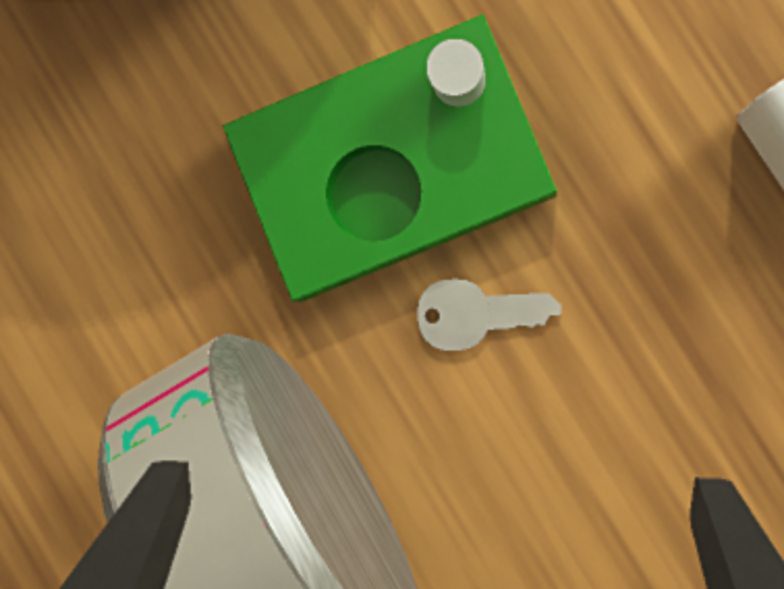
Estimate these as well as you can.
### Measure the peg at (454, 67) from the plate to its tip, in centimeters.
1.6

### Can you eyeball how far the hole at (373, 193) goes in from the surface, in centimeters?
1.0

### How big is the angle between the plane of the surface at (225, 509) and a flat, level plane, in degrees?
13

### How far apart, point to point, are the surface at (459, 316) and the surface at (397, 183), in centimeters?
3.8

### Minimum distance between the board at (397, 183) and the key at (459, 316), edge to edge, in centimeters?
0.9

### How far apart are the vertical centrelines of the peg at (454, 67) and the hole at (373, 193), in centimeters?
3.5

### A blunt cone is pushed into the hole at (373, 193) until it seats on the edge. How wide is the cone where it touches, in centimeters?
2.4

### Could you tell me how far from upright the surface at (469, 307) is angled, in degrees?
90

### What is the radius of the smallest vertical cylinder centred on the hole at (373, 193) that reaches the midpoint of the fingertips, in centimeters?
5.7

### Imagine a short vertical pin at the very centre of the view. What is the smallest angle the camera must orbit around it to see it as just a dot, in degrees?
7

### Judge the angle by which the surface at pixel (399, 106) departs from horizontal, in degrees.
0

